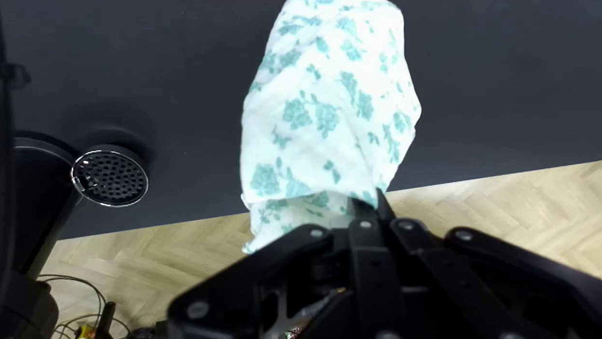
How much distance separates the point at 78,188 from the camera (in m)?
0.457

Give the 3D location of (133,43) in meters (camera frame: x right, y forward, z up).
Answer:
(-0.186, 0.395, 0.140)

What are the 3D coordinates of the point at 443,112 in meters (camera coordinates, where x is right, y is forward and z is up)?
(0.210, 0.519, 0.084)

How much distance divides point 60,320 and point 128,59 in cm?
194.3

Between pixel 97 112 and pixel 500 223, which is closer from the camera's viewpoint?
pixel 97 112

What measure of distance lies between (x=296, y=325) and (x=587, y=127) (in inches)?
26.90

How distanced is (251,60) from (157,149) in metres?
0.178

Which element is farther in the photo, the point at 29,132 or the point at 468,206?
the point at 468,206

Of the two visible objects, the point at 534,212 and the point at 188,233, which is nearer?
the point at 188,233

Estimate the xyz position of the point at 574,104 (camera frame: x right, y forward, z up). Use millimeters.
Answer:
(428, 551, 102)

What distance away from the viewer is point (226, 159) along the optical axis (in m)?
0.507

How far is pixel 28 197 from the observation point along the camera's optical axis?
0.392 meters

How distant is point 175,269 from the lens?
1.716 meters

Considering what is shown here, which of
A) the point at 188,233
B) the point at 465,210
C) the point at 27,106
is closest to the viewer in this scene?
the point at 27,106

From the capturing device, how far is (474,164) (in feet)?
1.941

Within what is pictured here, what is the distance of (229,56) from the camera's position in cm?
42.0

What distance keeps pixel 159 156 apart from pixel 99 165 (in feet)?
0.238

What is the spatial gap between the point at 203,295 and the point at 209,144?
416mm

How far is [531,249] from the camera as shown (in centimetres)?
209.0

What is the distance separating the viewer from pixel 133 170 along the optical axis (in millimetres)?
457

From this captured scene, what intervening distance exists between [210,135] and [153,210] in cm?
16.1

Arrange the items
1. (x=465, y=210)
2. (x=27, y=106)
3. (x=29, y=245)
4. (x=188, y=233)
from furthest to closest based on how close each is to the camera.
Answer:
1. (x=465, y=210)
2. (x=188, y=233)
3. (x=27, y=106)
4. (x=29, y=245)

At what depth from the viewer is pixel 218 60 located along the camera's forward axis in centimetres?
42.1
